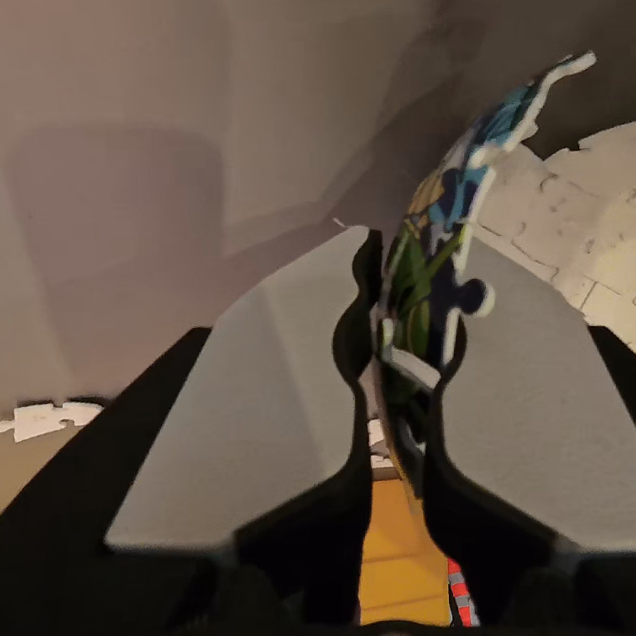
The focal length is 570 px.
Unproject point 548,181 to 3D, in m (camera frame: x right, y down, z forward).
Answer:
(0.065, -0.038, 0.151)

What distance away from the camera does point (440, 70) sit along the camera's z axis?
121mm

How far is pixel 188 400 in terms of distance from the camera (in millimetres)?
85

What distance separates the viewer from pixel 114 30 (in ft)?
0.361

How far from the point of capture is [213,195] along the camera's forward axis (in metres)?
0.150

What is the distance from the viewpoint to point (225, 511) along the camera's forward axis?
7.0cm

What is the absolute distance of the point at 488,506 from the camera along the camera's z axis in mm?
66

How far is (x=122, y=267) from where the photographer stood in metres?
0.172

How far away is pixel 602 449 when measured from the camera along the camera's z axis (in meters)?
0.070

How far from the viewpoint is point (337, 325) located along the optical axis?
9.5cm

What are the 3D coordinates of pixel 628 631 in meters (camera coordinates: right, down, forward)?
(0.030, 0.030, 0.054)
